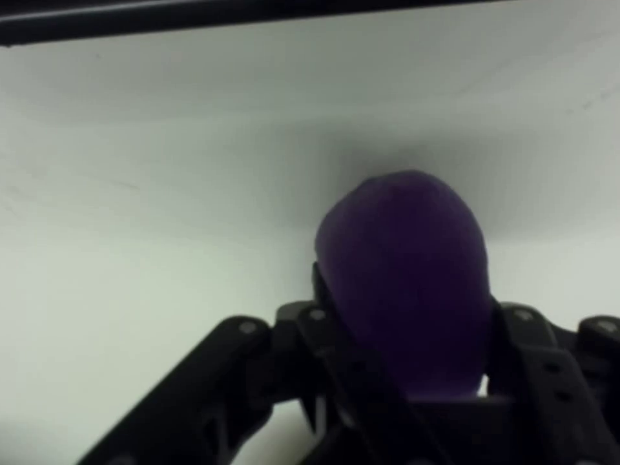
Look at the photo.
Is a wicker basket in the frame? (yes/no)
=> No.
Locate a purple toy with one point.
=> (405, 248)
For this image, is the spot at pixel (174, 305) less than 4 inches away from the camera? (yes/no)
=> No.
